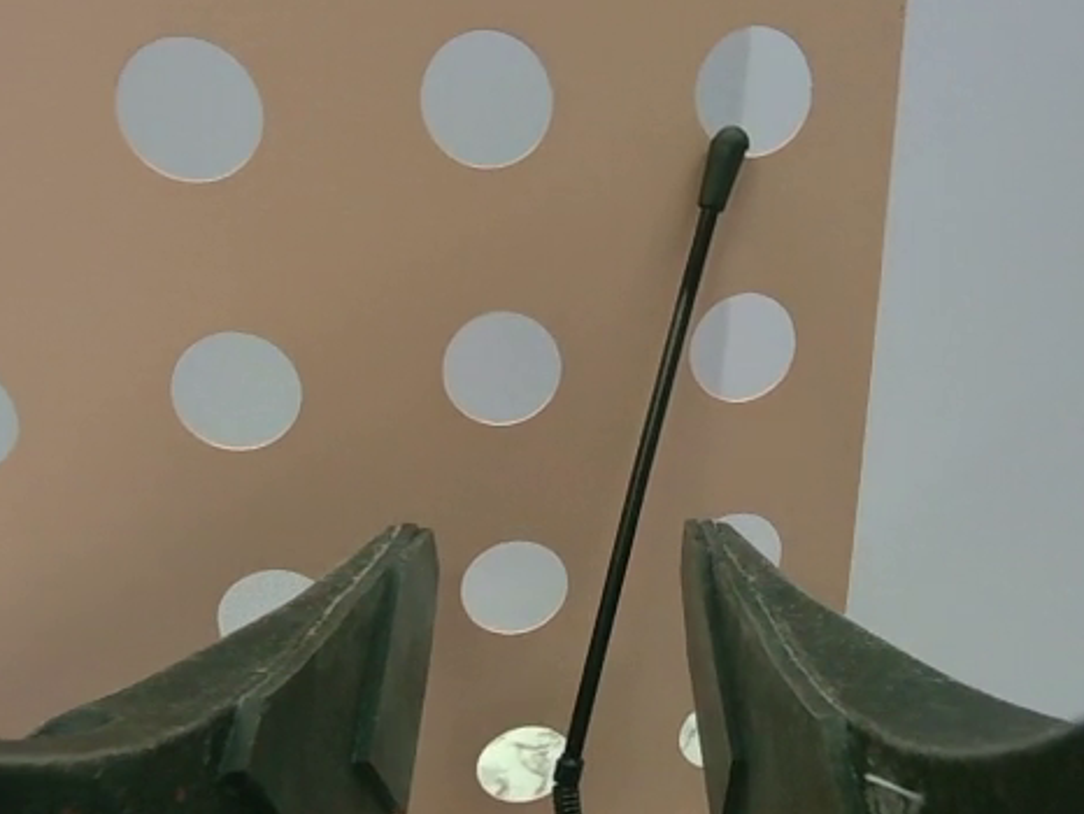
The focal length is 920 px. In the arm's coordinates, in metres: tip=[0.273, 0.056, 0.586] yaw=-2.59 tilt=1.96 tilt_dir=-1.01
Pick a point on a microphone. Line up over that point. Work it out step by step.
Microphone: at (731, 145)
Going straight down, the gripper lands at: (560, 724)
Error right in the image ≈ 0.028 m
Error up in the image ≈ 0.027 m
Image right, in the arm's axes = (cos(yaw), sin(yaw)) = (cos(-2.59), sin(-2.59)) = (-0.852, -0.524)
Image up, in the arm's axes = (-sin(yaw), cos(yaw)) = (0.524, -0.852)
Move = error right × image right + error up × image up = 0.028 × (-0.852, -0.524) + 0.027 × (0.524, -0.852) = (-0.010, -0.038) m
Goal = tip + move = (0.273, 0.056) + (-0.010, -0.038) = (0.263, 0.018) m
Length of the move = √((-0.010)² + (-0.038)²) = 0.039 m
Lined up to begin with (within 0.02 m)? 0.039 ≥ 0.02, so no
